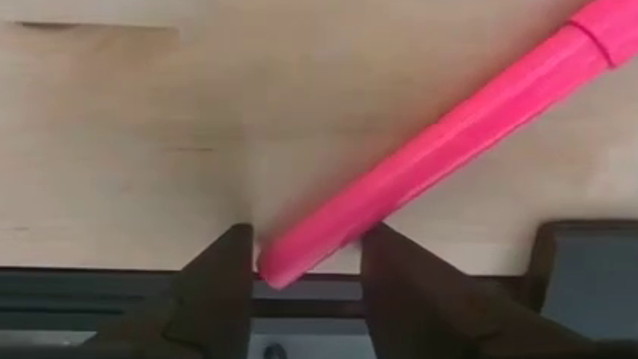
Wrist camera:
### Would a robot be mistaken if it reported that the dark frame rail at pixel (8, 284) appears left of the pink marker at pixel (496, 109) in the camera image? Answer in JSON.
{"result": "no"}

### Should someone behind the camera, looking the same way, grab the dark frame rail at pixel (8, 284) with their right or left hand if they want to reach across their body? Answer in JSON.
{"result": "right"}

